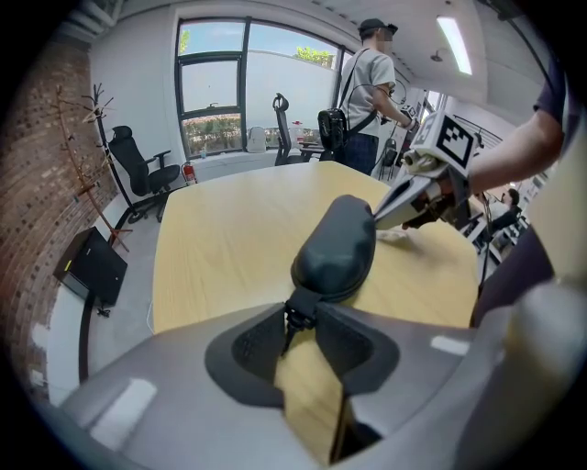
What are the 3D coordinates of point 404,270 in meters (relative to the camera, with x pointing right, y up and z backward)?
(0.154, -0.051, -0.165)

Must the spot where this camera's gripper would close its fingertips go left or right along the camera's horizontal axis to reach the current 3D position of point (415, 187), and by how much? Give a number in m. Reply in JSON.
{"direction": "right", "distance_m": 0.147}

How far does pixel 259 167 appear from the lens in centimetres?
208.6

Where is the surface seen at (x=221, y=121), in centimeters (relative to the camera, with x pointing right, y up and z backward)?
(-112.9, 169.3, -156.6)

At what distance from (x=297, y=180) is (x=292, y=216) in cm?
17.2

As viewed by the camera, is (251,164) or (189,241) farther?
(251,164)

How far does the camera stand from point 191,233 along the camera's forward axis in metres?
0.18

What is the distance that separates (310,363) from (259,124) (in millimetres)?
2630

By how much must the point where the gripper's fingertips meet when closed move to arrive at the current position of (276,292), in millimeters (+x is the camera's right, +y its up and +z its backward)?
(-30, -8, -30)

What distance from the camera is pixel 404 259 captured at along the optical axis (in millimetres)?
180

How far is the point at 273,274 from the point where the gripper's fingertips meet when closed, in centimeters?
6.0

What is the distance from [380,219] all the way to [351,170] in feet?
1.30

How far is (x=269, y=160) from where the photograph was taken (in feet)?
6.84

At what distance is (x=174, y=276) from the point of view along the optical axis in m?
0.13

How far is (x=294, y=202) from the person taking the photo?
27.8 centimetres

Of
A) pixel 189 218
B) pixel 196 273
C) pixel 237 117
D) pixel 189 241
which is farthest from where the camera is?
pixel 237 117

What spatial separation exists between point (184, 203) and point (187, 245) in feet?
0.47

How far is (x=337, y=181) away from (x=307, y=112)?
2.58 metres

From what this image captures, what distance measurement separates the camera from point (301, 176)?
15.38 inches

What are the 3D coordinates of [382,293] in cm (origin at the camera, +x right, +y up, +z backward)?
(10.0, -6.9, -14.0)

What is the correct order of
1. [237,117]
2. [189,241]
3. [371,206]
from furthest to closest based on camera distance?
[237,117] > [371,206] > [189,241]

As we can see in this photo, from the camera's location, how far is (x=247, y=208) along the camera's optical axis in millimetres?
248

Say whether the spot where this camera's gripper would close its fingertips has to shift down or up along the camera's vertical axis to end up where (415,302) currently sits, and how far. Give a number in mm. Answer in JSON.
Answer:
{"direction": "down", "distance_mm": 30}

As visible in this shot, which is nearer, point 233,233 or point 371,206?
point 233,233

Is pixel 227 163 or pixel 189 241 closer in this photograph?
pixel 189 241

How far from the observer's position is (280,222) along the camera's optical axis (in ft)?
0.75
